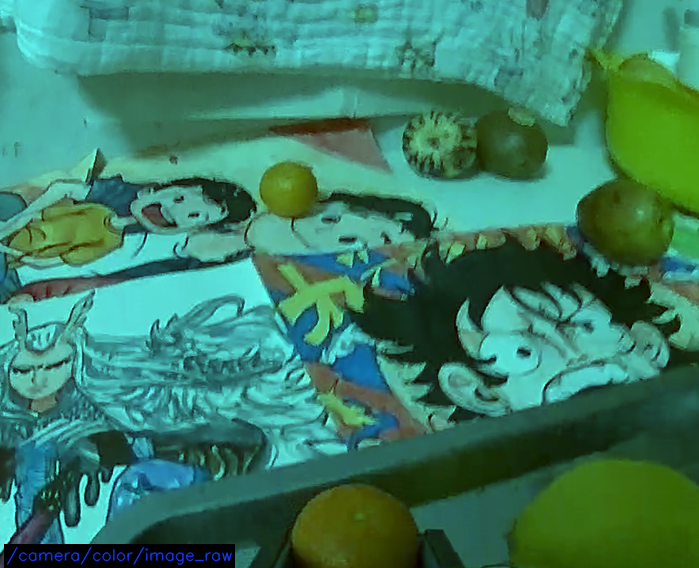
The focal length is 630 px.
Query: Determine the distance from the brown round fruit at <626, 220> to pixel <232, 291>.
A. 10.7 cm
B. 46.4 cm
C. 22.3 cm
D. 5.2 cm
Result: C. 22.3 cm
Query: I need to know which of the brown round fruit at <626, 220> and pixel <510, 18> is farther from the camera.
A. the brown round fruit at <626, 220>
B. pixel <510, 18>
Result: B. pixel <510, 18>
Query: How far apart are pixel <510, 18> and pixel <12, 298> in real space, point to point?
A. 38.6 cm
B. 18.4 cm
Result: A. 38.6 cm
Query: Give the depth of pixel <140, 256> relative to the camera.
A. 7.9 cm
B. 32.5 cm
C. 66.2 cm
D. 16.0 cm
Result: B. 32.5 cm
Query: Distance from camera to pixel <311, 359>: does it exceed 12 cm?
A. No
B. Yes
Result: B. Yes
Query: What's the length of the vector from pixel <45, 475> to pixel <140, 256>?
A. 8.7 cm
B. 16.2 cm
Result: B. 16.2 cm
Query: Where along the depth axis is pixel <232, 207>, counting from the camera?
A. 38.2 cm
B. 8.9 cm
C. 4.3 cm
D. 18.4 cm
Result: A. 38.2 cm
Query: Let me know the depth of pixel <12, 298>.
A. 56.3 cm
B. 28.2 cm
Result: B. 28.2 cm
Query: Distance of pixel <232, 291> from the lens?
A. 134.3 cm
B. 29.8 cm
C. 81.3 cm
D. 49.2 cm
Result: B. 29.8 cm
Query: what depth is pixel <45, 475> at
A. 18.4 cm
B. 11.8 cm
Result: A. 18.4 cm
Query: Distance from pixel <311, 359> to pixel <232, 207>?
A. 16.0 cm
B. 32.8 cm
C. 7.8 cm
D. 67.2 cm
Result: A. 16.0 cm
